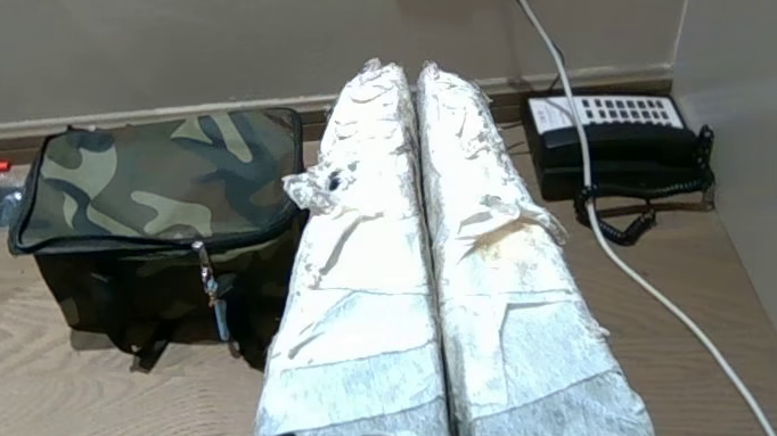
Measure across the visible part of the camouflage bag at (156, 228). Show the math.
Actual size: about 27.2 cm
Opposite edges: (153, 123), (160, 353)
Size in pixels = sqrt((160 - 153)^2 + (353 - 123)^2) = 230 px
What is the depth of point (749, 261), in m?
0.849
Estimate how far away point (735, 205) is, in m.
0.869
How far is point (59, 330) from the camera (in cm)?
89.7
